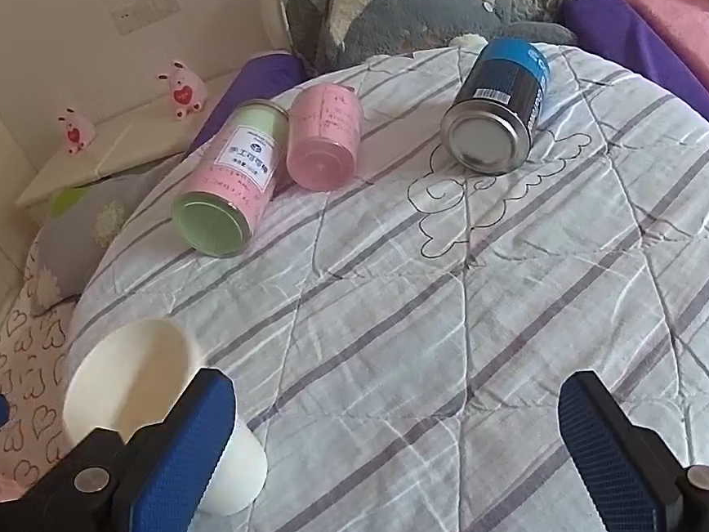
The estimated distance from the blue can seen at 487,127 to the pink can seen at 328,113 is 5 in.
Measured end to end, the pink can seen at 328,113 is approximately 3 in.
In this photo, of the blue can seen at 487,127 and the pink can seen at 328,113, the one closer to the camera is the blue can.
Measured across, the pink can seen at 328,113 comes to 2 in.
